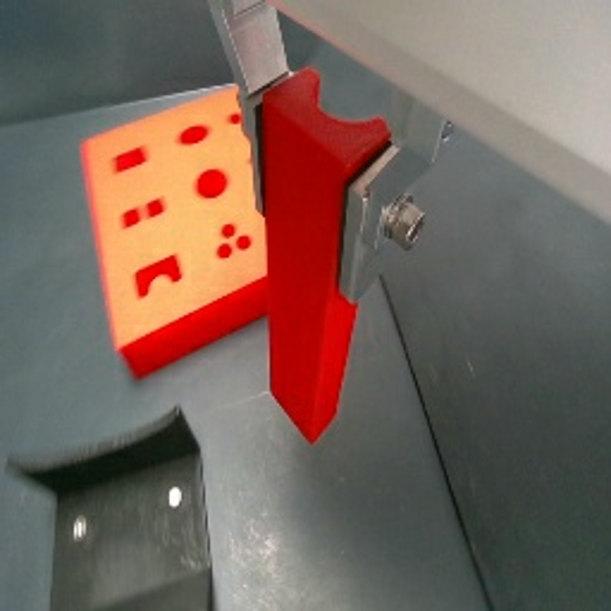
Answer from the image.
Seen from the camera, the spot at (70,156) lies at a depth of 49.5 cm.
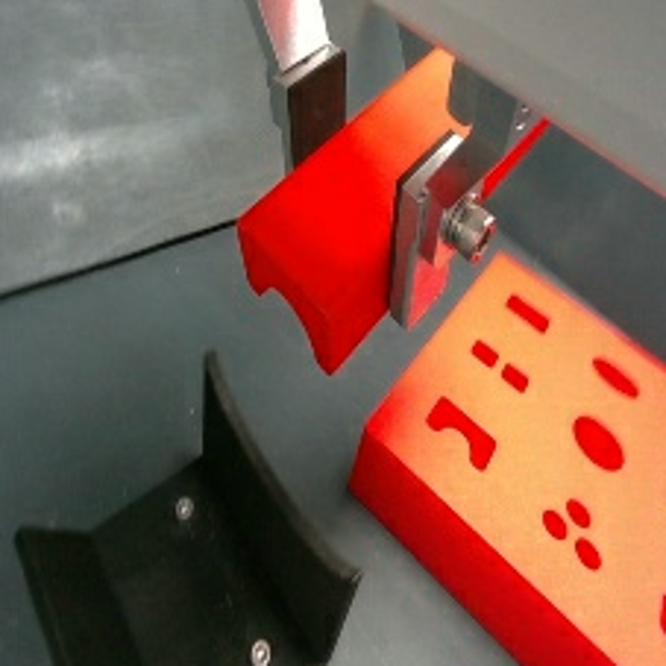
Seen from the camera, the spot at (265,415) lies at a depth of 32.8 cm.
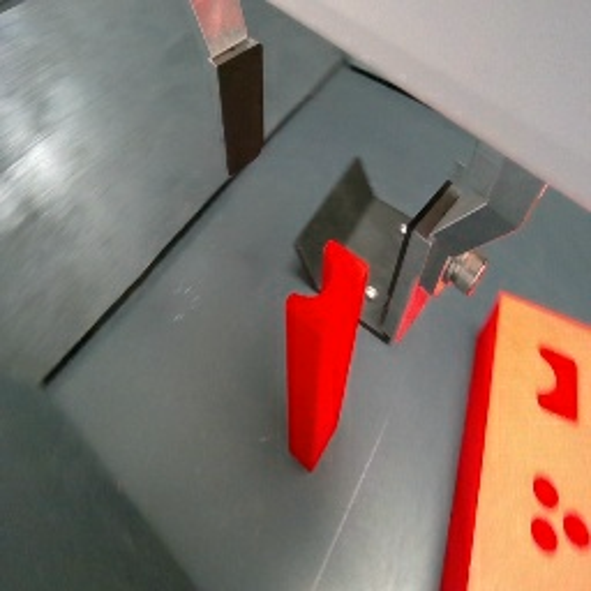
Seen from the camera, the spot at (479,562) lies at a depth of 20.6 cm.
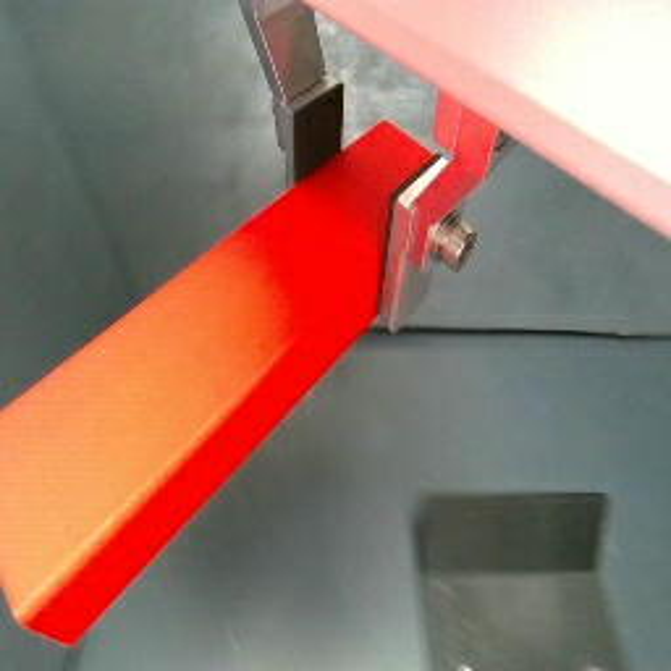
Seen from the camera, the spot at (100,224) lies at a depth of 32.1 cm.
